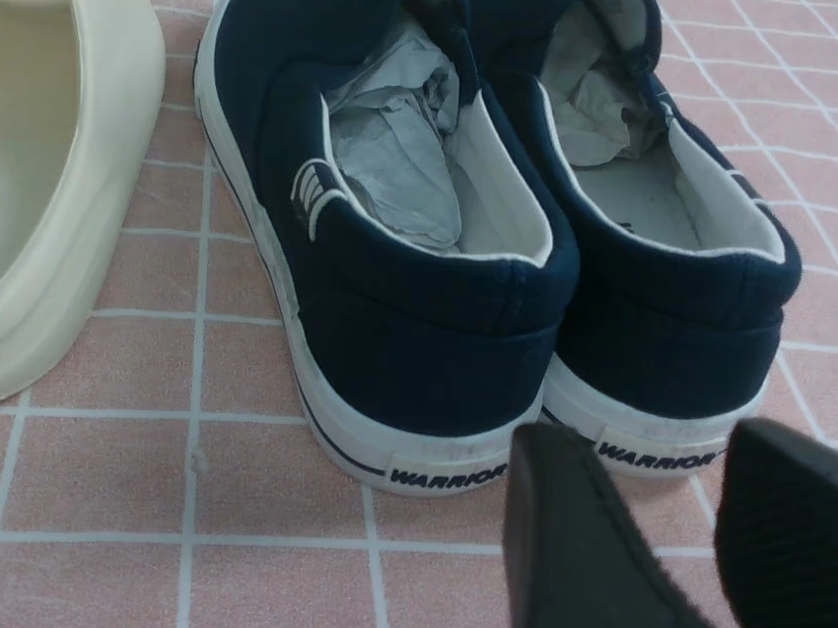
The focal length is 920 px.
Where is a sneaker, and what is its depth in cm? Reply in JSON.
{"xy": [424, 284], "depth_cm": 25.2}
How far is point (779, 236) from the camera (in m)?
0.28
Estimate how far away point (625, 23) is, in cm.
33.9
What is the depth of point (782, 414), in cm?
36.2
